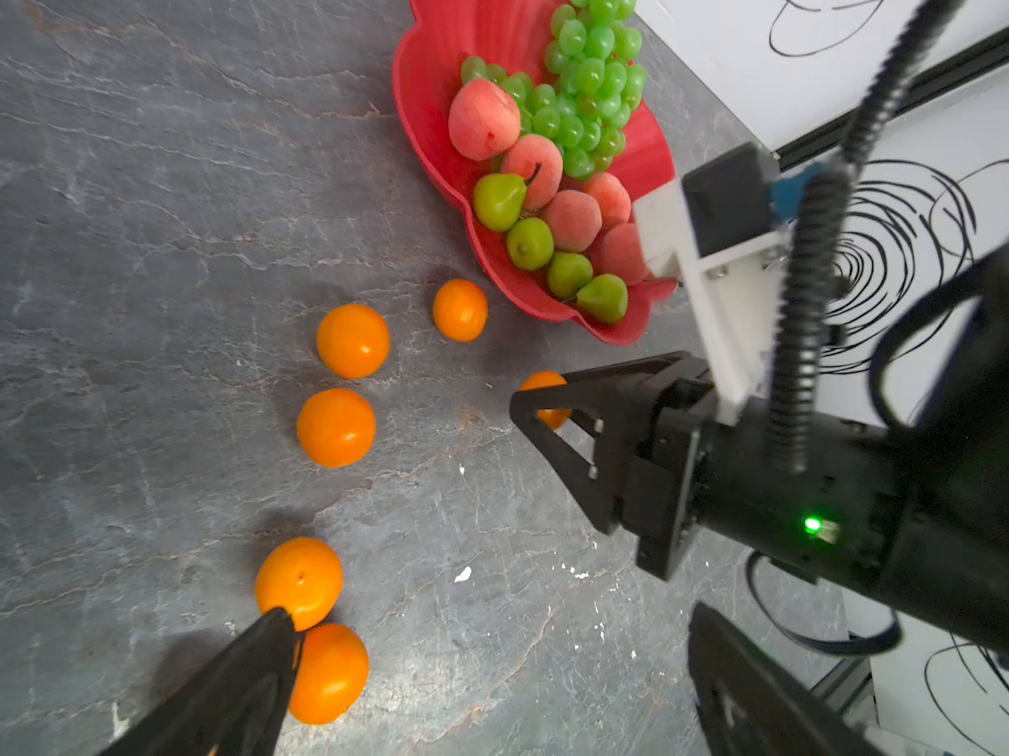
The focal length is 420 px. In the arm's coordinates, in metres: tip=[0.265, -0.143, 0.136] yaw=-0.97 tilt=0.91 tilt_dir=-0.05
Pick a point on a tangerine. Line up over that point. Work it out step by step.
Tangerine: pixel (354, 339)
Where the gripper would land: (338, 557)
Gap right in the image ~ -0.001 m
Gap up in the image ~ 0.088 m
Image right, in the arm's axes = (cos(yaw), sin(yaw)) = (cos(-0.97), sin(-0.97)) = (0.565, -0.825)
Image up, in the arm's axes = (-sin(yaw), cos(yaw)) = (0.825, 0.565)
Move = gap right * image right + gap up * image up = -0.001 * (0.565, -0.825) + 0.088 * (0.825, 0.565) = (0.072, 0.051) m
Target = tip + move = (0.265, -0.143) + (0.072, 0.051) = (0.337, -0.092) m
Distance to move = sqrt(0.072**2 + 0.051**2) = 0.088 m
Lined up to begin with (within 0.02 m)? 0.088 >= 0.02, so no
